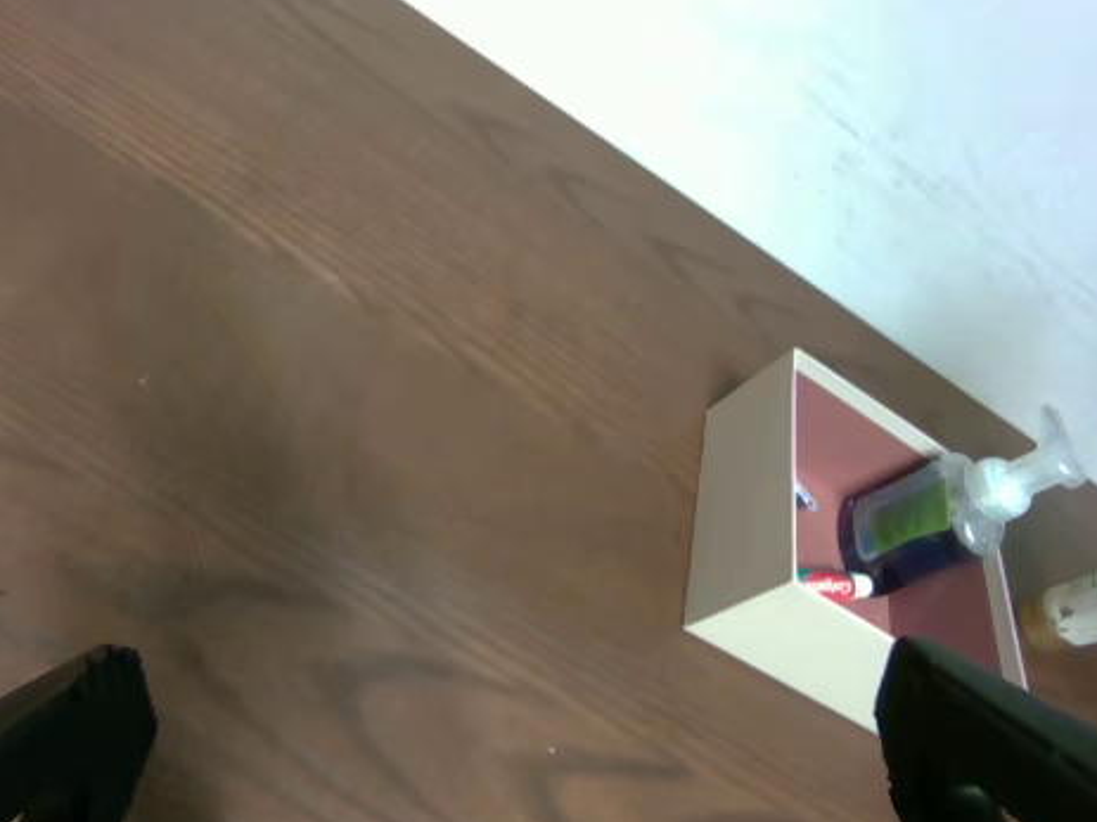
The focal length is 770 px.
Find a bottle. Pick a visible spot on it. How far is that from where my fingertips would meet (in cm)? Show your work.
Where the fingertips would meet: pixel (488, 681), depth ≈ 9.5 cm
Bottle: pixel (920, 524), depth ≈ 52.9 cm
Forward = object depth − fingertip depth = 52.9 − 9.5 = 43.4 cm
Right of the fingertips ≈ 29.4 cm
Down from the fingertips ≈ 4.6 cm
Distance = √(forward² + right² + down²) = √(43.4² + 29.4² + 4.6²) = 52.6 cm
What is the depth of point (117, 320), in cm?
39.5
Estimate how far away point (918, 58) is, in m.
0.611
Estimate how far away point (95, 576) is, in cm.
33.1
